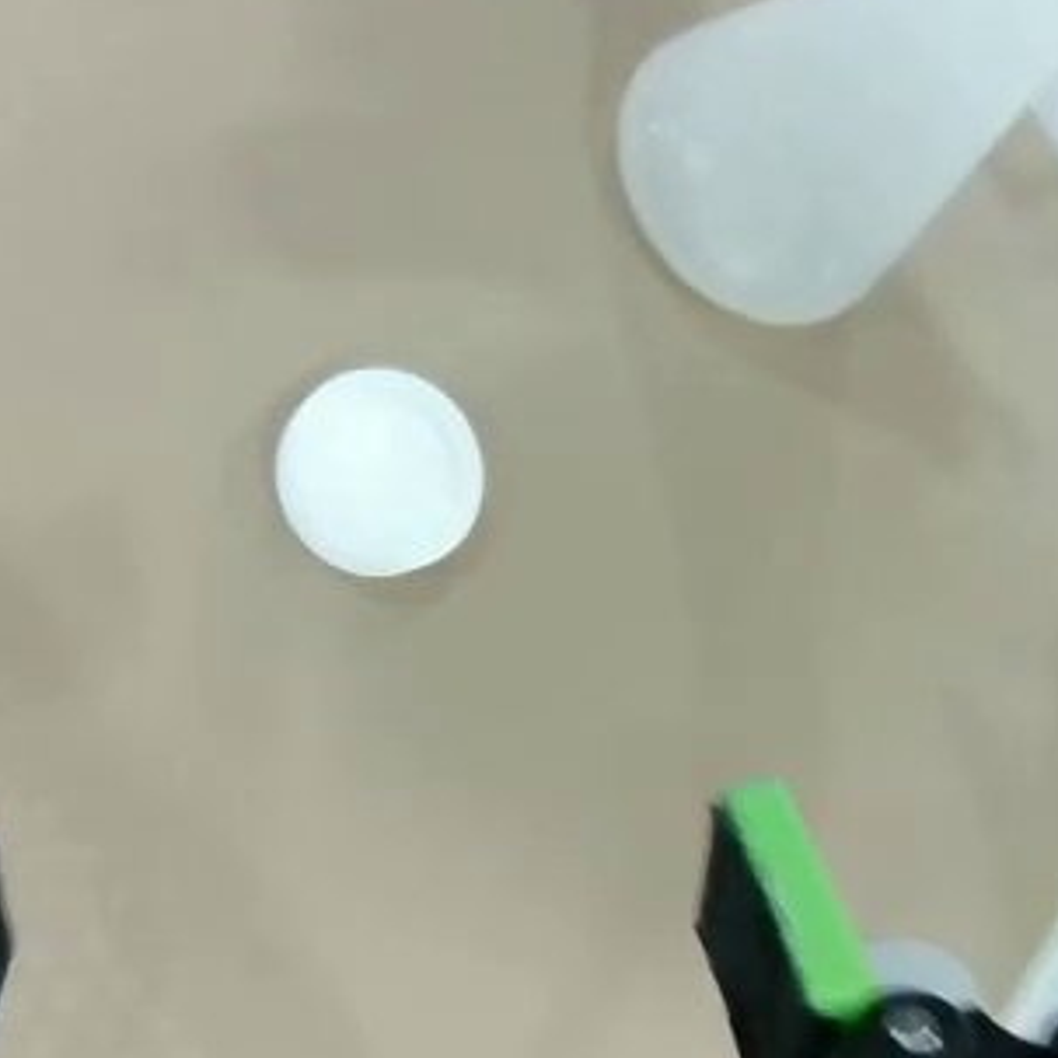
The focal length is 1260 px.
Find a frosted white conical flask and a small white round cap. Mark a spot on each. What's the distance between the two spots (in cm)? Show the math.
Frosted white conical flask: at (846, 106), depth ≈ 32.3 cm
Small white round cap: at (382, 473), depth ≈ 32.3 cm
Difference in the image plane ≈ 16.5 cm
Depth difference = 32.3 - 32.3 = 0.0 cm
Total distance = √(difference in the image plane² + depth difference²) = √(16.5² + 0.0²) = 16.5 cm
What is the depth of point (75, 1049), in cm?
26.6
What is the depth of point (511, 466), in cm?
34.6
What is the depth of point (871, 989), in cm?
9.6
